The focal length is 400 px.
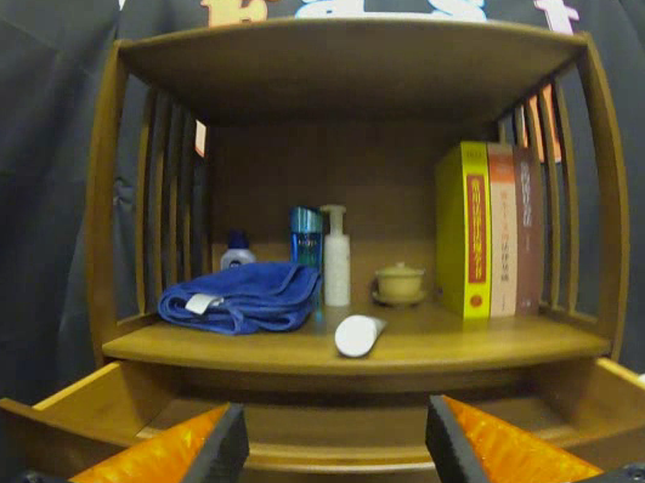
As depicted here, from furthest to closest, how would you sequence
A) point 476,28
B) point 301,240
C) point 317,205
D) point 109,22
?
point 109,22 → point 317,205 → point 301,240 → point 476,28

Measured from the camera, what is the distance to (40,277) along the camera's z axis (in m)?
0.745

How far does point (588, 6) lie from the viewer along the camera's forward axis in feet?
3.303

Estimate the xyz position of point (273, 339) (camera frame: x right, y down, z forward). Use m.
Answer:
(-0.055, 0.126, 0.433)

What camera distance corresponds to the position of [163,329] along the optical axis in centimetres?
45.9

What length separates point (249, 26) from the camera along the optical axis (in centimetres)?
37.2

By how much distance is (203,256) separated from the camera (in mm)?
703

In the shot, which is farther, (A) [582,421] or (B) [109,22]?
(B) [109,22]

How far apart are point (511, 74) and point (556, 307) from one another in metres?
0.381

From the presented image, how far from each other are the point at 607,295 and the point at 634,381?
11.8cm

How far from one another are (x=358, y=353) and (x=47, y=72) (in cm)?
108.1

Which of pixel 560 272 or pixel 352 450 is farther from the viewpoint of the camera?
pixel 560 272

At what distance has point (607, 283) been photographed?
346mm

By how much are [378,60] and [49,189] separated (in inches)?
32.33

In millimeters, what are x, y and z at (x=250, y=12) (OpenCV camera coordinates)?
(-236, -840, 1059)

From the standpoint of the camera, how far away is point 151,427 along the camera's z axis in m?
0.386

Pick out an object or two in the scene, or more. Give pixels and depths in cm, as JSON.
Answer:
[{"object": "white tube", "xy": [358, 334], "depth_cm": 36.3}, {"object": "crumpled blue towel", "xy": [242, 297], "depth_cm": 47.2}]

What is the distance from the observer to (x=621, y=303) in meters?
0.323
